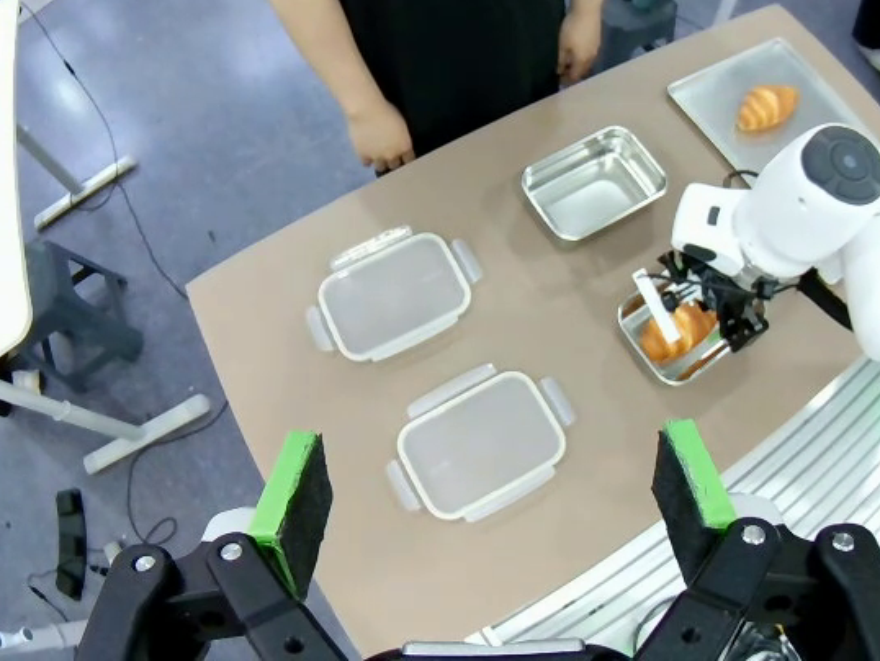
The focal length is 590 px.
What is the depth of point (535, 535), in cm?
66.4
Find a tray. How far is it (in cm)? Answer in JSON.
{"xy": [607, 177], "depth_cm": 85.3}
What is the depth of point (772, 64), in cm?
94.9
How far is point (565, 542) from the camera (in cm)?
66.1
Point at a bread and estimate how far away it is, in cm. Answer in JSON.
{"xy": [766, 105], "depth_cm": 85.5}
